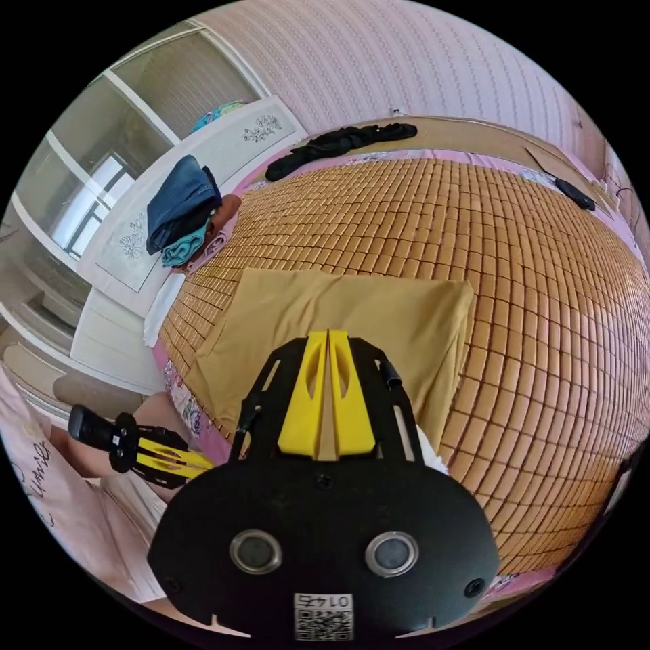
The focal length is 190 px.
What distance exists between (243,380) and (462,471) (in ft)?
0.988

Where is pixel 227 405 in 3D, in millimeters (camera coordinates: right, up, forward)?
(-156, -113, 261)

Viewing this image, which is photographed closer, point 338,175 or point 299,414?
point 299,414

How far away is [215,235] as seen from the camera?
50.5 centimetres

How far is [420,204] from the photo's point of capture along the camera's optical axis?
285 millimetres

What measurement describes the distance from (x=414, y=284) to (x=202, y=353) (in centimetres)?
38.8

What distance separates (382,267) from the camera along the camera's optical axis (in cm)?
26.2

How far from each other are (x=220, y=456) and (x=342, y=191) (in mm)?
618

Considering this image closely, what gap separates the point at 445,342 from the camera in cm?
18.7

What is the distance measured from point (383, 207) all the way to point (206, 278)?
1.684ft

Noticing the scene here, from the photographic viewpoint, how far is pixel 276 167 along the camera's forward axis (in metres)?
0.649

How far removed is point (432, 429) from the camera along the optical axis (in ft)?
0.520

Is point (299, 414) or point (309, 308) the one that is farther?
point (309, 308)

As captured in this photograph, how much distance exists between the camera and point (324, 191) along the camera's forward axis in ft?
1.440

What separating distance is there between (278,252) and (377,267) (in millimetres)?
229

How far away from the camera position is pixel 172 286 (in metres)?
0.594

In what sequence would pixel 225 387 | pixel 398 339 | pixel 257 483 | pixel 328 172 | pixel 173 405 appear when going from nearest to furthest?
pixel 257 483 < pixel 398 339 < pixel 225 387 < pixel 173 405 < pixel 328 172

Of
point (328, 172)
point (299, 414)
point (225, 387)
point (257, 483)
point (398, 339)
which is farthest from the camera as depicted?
point (328, 172)

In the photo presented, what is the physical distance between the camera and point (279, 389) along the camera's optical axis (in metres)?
0.078

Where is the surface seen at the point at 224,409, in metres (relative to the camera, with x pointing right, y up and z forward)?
(-0.162, -0.121, 0.261)

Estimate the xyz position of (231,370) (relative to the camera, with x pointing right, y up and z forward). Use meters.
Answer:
(-0.155, -0.061, 0.284)

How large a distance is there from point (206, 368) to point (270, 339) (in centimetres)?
15.1

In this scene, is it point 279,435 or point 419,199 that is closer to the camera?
point 279,435
